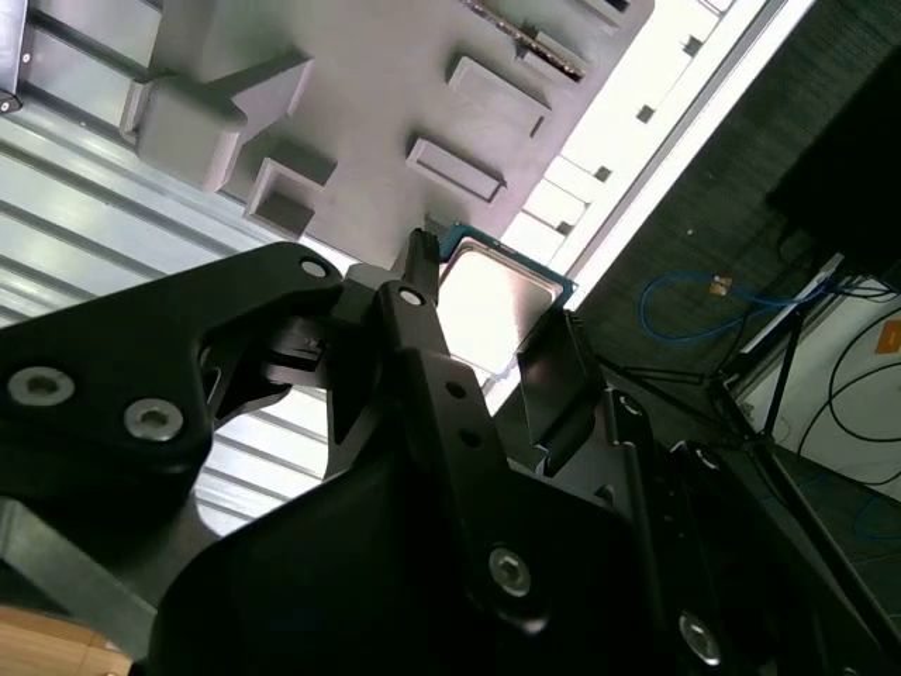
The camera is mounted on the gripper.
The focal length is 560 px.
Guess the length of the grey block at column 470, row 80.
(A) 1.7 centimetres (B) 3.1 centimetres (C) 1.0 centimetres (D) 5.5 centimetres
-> D
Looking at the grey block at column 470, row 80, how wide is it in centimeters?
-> 1.8 centimetres
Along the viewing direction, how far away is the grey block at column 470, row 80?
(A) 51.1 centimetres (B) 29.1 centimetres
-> B
